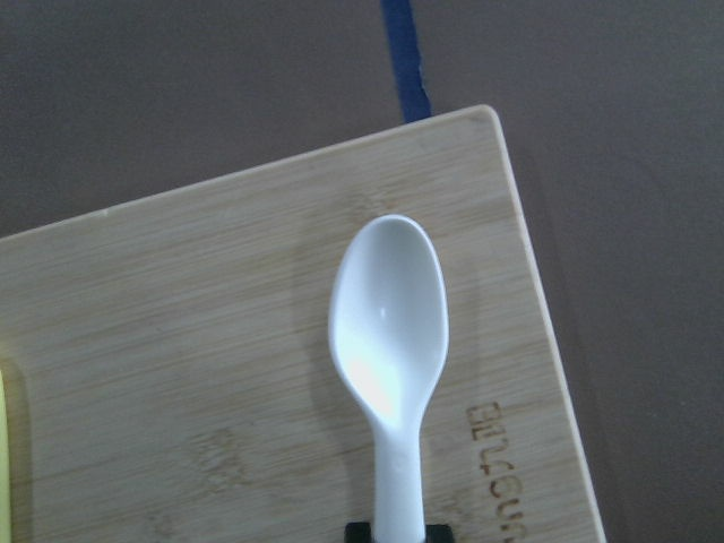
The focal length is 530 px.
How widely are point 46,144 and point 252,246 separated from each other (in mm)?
80

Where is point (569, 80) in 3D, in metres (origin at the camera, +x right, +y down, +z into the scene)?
(0.066, -0.062, 0.168)

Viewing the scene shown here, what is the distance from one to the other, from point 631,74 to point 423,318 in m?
0.10

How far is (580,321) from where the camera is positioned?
16.9 cm

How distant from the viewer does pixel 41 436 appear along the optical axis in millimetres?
163

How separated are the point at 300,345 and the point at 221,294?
29 millimetres

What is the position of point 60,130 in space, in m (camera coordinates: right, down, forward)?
(-0.100, -0.048, 0.174)

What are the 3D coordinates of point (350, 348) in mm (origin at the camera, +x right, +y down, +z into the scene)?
(-3, 20, 144)

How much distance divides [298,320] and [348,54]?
8.7 centimetres

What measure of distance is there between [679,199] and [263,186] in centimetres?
13.2

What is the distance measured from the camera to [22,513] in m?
0.16

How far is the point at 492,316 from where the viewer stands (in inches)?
6.21

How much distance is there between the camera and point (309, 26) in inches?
6.71

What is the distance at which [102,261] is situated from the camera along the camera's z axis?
162 millimetres

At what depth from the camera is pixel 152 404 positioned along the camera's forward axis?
16.2cm

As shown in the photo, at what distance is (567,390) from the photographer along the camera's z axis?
159mm

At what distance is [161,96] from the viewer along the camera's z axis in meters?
0.17

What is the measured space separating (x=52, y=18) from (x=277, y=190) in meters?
0.10
